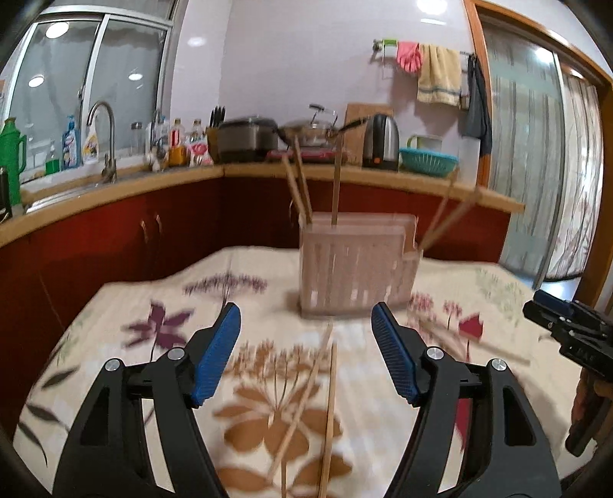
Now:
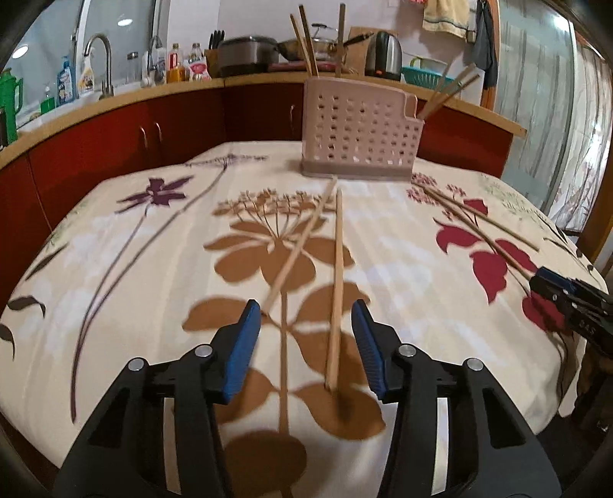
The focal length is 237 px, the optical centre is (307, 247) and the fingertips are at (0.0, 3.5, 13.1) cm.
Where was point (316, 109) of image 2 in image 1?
[313, 258]
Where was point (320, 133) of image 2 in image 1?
[316, 282]
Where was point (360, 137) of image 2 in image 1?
[357, 281]
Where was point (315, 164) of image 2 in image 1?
[312, 311]
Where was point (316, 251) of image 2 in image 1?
[310, 420]
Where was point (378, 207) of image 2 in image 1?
[370, 361]
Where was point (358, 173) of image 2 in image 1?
[354, 313]
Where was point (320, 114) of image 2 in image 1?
[316, 263]
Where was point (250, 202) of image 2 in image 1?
[250, 361]
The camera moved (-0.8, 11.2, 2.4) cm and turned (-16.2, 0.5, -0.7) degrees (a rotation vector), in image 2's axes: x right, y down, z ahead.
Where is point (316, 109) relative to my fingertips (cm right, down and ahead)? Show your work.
In image 1: (313, 258)
Lens distortion: too large to triangulate
Estimated depth ≈ 27.0 cm
Right of the camera ≈ 1.2 cm
Down from the camera ≈ -18.0 cm
Offset = (right, down, depth) - fingertips = (1.2, -18.0, 27.0) - (0.0, 3.5, 13.1) = (1.2, -21.5, 13.9) cm
Between the fingers? no
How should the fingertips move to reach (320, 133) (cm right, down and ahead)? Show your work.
In image 1: (316, 282)
Lens distortion: too large to triangulate
Estimated depth ≈ 29.2 cm
Right of the camera ≈ 1.7 cm
Down from the camera ≈ -15.4 cm
Offset = (right, down, depth) - fingertips = (1.7, -15.4, 29.2) - (0.0, 3.5, 13.1) = (1.7, -18.9, 16.1) cm
Between the fingers? no
